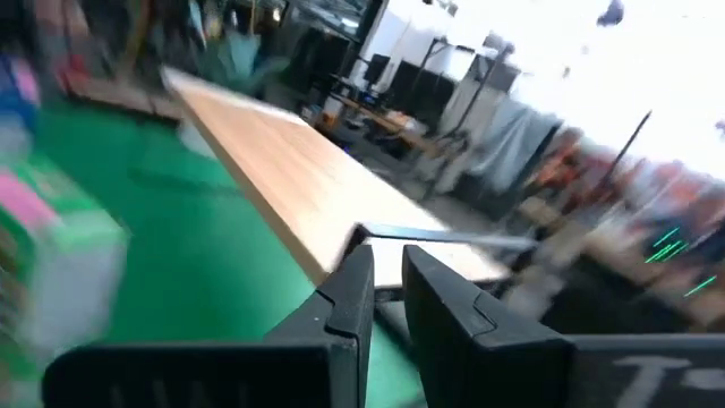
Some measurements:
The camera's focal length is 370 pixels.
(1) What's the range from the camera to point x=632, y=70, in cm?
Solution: 290.7 centimetres
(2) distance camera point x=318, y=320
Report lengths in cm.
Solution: 6.4 centimetres
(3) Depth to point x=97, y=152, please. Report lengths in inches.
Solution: 17.8 inches
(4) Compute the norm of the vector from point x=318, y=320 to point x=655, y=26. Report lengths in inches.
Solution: 151.4 inches
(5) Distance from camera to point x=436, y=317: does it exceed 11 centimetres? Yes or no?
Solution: no
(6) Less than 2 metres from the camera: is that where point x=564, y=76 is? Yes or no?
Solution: no
